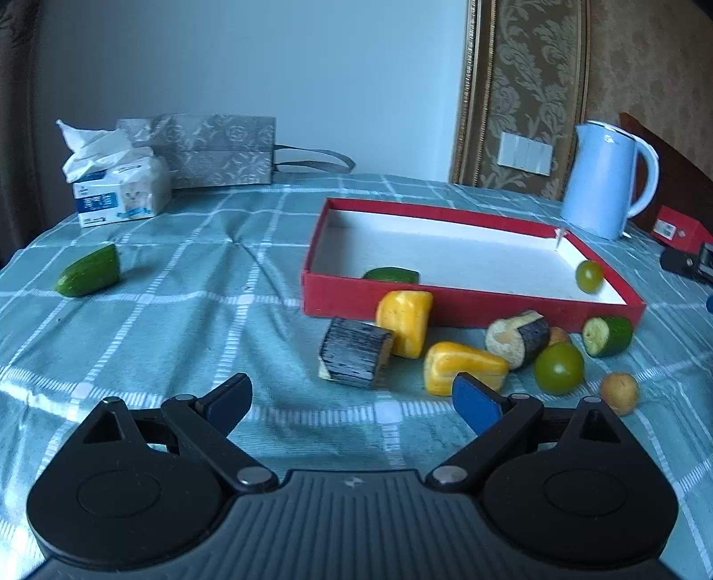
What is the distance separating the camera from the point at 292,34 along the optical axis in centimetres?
58.9

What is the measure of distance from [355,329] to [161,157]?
430 millimetres

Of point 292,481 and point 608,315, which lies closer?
point 292,481

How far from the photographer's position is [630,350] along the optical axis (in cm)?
22.1

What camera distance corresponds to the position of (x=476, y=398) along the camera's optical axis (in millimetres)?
113

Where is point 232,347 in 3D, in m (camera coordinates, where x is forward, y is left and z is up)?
(0.199, 0.075, -0.031)

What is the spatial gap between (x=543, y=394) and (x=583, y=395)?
0.033 metres

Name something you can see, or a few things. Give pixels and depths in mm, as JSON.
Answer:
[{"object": "grey bag", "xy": [214, 149], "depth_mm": 477}, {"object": "tissue pack", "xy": [118, 191], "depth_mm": 348}, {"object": "small brown fruit", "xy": [620, 393], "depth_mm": 154}, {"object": "green tomato", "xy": [558, 370], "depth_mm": 167}, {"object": "cucumber chunk", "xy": [608, 335], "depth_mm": 197}, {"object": "red tray", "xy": [446, 307], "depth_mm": 221}]

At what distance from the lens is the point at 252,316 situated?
226 millimetres

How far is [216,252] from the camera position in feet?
0.997

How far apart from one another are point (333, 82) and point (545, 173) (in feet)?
1.994

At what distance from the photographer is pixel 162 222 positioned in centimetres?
36.8

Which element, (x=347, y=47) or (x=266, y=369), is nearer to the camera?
(x=266, y=369)

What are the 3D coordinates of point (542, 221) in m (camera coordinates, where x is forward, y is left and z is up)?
(0.524, -0.343, 0.137)

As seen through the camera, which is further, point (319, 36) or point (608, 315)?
point (319, 36)

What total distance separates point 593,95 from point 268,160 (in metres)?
0.998

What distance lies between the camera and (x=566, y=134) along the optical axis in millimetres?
716

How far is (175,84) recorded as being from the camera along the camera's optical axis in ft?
2.010
